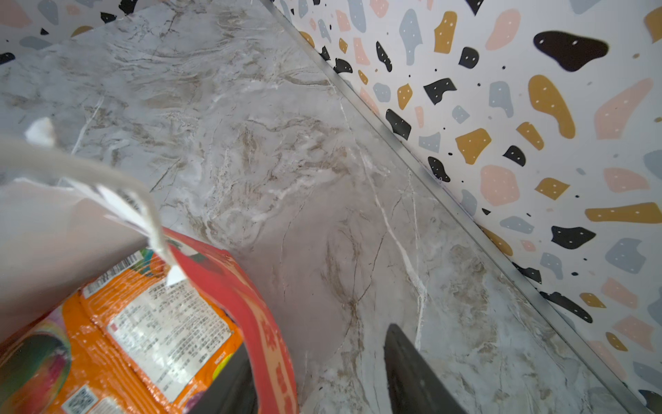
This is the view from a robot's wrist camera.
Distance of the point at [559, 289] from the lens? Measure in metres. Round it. It's 0.33m away.
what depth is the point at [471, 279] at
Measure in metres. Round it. Close to 0.33m.
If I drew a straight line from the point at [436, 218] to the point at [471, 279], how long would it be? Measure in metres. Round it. Estimated: 0.09m.
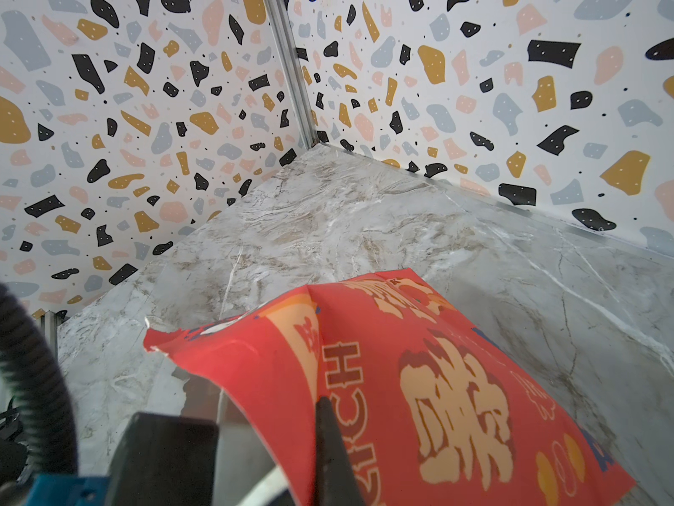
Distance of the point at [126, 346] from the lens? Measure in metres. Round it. It's 0.45m away.
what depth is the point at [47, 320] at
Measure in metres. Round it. Close to 0.53m.
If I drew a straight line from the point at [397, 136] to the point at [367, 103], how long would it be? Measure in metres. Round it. Estimated: 0.09m.
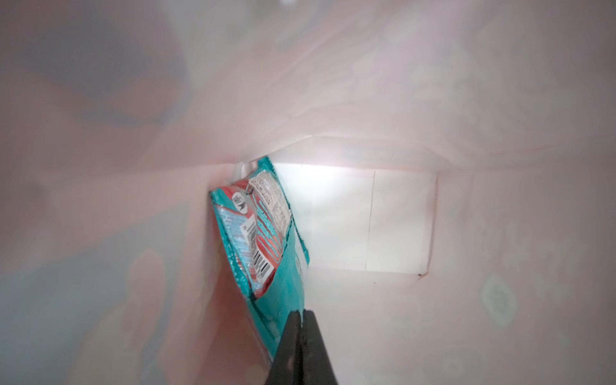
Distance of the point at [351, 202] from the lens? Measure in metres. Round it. It's 0.30m away.
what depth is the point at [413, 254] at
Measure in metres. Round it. Close to 0.28m.
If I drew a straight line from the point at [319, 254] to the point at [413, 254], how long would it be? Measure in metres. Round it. Estimated: 0.12m.
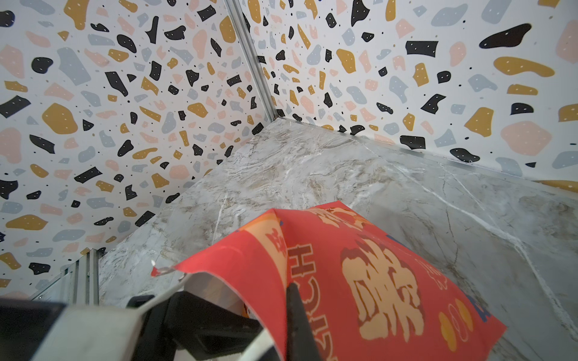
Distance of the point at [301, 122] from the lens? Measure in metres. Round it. It's 0.73m away.
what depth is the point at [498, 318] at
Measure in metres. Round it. Close to 0.25m.
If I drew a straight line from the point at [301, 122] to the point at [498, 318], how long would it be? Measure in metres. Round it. Estimated: 0.63m.
